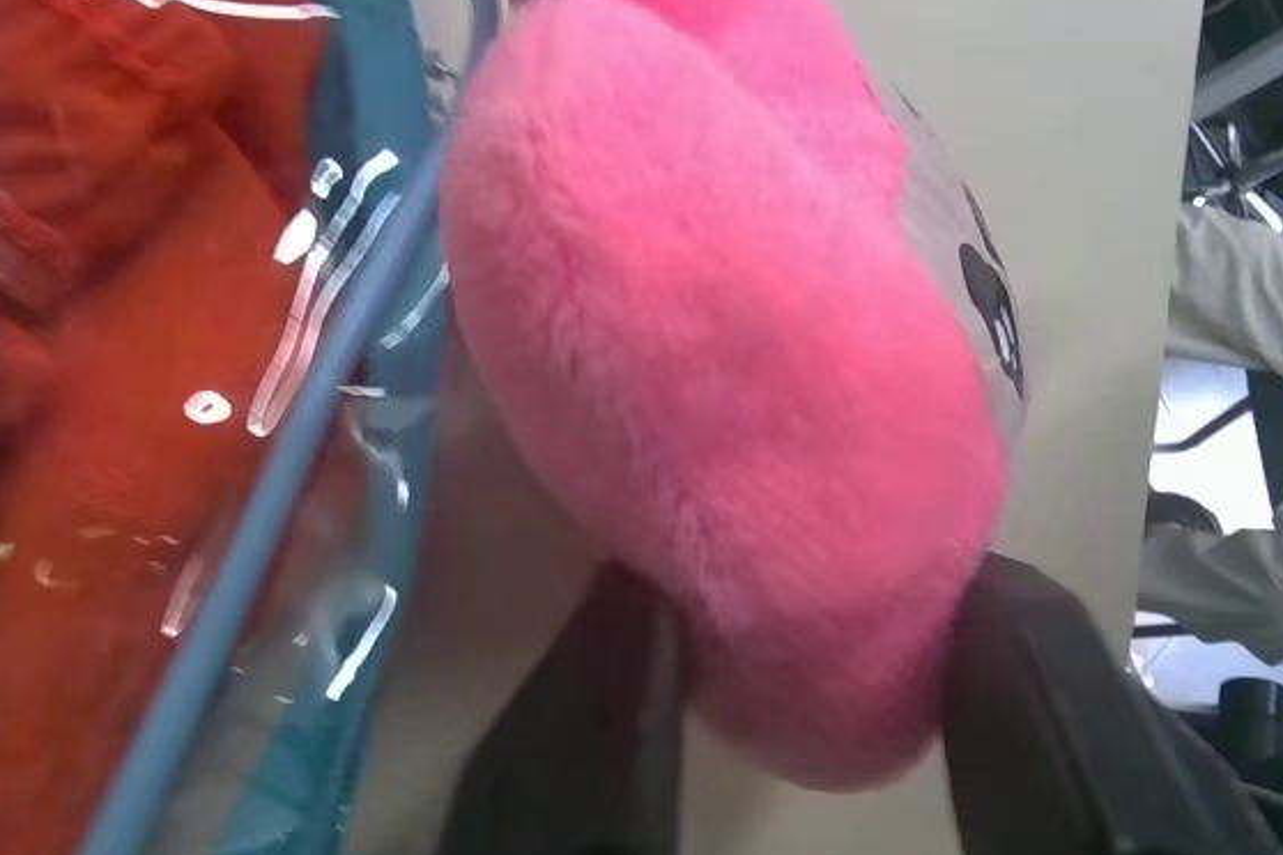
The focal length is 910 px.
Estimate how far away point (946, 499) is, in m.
0.08
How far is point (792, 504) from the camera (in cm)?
7.3
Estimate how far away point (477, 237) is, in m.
0.07
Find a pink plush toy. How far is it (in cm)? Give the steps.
Pixel: (734, 389)
Edges: (508, 430), (937, 285)
Size in the image = √((937 − 508)² + (430 − 285)²) = 453 px
Actual size ≈ 3.9 cm
Depth = focal length × actual size ÷ size in the image = 910 × 3.9 ÷ 453 = 7.8 cm
